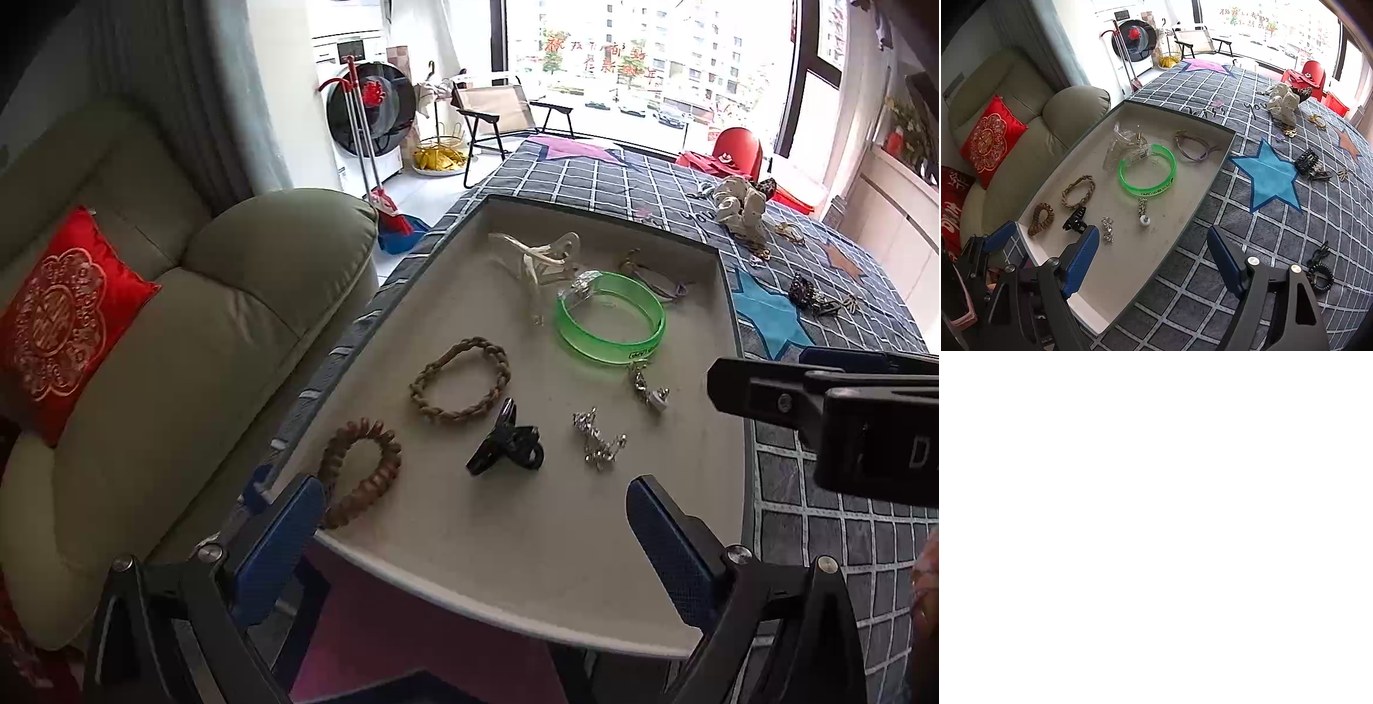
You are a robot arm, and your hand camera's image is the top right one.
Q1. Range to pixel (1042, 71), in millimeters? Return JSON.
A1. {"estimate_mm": 664}

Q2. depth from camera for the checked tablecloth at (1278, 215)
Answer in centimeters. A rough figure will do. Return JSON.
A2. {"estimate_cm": 16}

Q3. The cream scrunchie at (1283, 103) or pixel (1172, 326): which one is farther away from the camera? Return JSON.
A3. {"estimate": "cream scrunchie at (1283, 103)"}

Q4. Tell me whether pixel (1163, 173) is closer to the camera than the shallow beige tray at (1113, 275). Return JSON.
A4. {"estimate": false}

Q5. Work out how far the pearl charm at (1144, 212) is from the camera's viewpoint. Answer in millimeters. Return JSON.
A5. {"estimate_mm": 196}

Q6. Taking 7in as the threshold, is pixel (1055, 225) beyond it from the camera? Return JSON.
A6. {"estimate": true}

